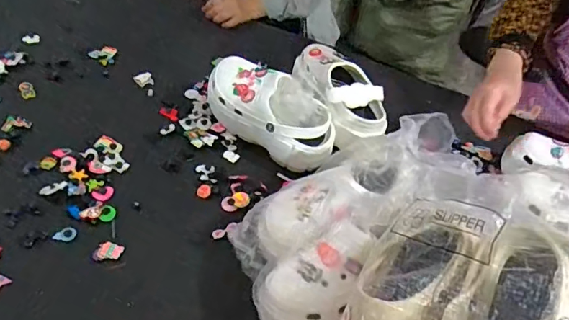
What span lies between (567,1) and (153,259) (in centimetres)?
81.9

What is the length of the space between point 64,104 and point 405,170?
1.894ft

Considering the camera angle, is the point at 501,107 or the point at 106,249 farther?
the point at 501,107

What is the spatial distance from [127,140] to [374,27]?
5.256 ft

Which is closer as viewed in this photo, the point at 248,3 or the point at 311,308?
the point at 311,308

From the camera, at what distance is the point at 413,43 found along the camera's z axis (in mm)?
2055

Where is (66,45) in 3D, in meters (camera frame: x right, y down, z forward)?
(-0.430, -0.227, 0.926)

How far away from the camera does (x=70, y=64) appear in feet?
2.94

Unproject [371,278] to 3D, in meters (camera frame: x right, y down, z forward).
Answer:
(0.094, 0.128, 0.510)

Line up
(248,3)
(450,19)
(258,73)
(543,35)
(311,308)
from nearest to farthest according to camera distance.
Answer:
(311,308) → (258,73) → (543,35) → (248,3) → (450,19)

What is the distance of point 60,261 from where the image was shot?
631 millimetres

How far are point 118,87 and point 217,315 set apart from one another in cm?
45.7

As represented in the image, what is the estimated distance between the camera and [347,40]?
225.8cm

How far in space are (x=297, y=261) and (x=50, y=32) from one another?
0.75 metres

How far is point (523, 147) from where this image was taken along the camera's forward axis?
0.76 metres

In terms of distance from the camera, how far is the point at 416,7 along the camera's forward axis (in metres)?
1.95

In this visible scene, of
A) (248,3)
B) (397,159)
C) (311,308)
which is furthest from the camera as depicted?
(248,3)

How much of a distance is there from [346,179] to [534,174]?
1.008 feet

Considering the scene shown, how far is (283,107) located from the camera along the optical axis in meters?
0.73

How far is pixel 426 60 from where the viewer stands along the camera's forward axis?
2.09 meters

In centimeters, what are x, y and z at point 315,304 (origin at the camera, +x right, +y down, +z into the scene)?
(3.5, 16.3, 53.5)

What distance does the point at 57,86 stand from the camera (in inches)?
33.18

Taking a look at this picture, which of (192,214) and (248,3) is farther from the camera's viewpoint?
(248,3)
